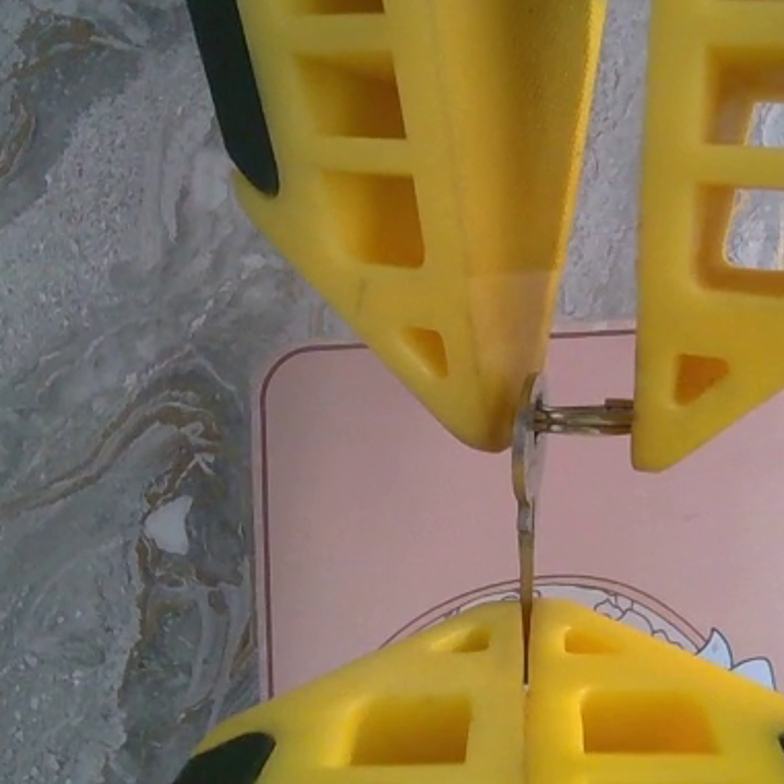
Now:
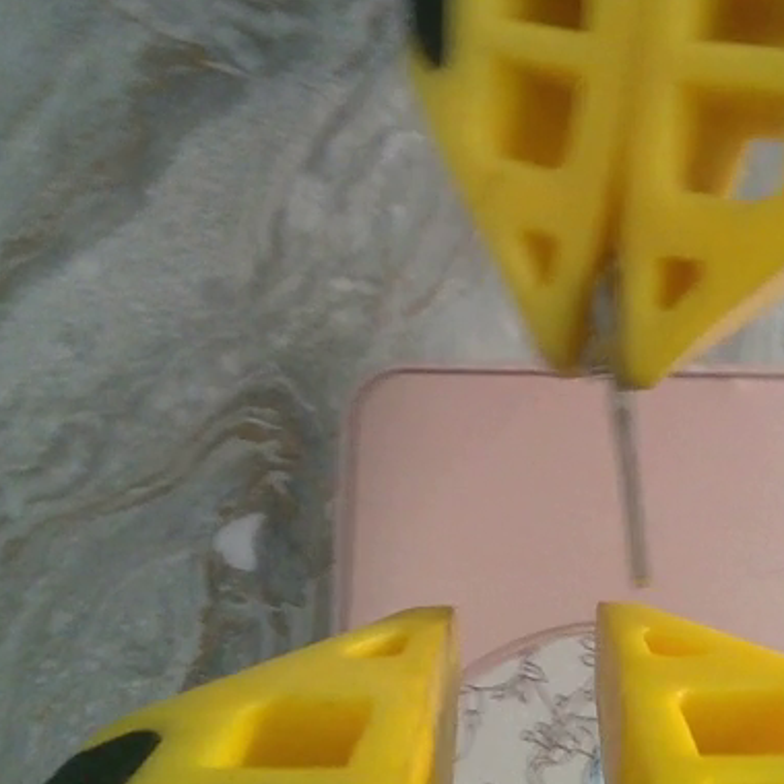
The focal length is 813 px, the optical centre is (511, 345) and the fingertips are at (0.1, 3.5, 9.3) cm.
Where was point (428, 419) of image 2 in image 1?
[335, 395]
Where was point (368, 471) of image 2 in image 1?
[278, 451]
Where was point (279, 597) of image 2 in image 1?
[215, 576]
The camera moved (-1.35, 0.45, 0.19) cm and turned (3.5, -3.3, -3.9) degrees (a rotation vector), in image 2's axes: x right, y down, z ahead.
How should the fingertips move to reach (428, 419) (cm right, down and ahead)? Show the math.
Same point in image 1: (335, 395)
Lens distortion: small
Without the rotation = (335, 395) rotated by (-3.5, 3.3, 3.9) degrees = (378, 434)
Shift in x = 378 - 428 = -50 px
Pixels from centre = 378 - 511 = -133 px
Depth = (focal length * move right - pixels from centre * move ahead) / shift = (813 * (-1.35) - (-133) * 0.19) / (-50) = (-1097.55 - (-25.27)) / (-50) = -1072.28 / (-50) = 21.4 cm
Right of the camera = (x - centre x) * depth / focal length = (428 - 511) * 21.4 / 813 = -2.2 cm
Down from the camera = (y - centre y) * depth / focal length = (419 - 345) * 21.4 / 813 = 1.9 cm
From the fingertips = (right, down, depth) - fingertips = (-2.2, 1.9, 21.4) - (0.1, 3.5, 9.3) = (-2.3, -1.6, 12.1) cm
Would closing now pinch that exact spot? no
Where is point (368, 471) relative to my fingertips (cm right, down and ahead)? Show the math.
Same point in image 1: (278, 451)
Lens distortion: small
Without the rotation = (278, 451) rotated by (-3.5, 3.3, 3.9) degrees = (318, 485)
Shift in x = 318 - 368 = -50 px
Pixels from centre = 318 - 511 = -193 px
Depth = (focal length * move right - pixels from centre * move ahead) / shift = (813 * (-1.35) - (-193) * 0.19) / (-50) = (-1097.55 - (-36.67)) / (-50) = -1060.88 / (-50) = 21.2 cm
Right of the camera = (x - centre x) * depth / focal length = (368 - 511) * 21.2 / 813 = -3.7 cm
Down from the camera = (y - centre y) * depth / focal length = (471 - 345) * 21.2 / 813 = 3.3 cm
From the fingertips = (right, down, depth) - fingertips = (-3.7, 3.3, 21.2) - (0.1, 3.5, 9.3) = (-3.8, -0.2, 11.9) cm
Would closing now pinch that exact spot? no
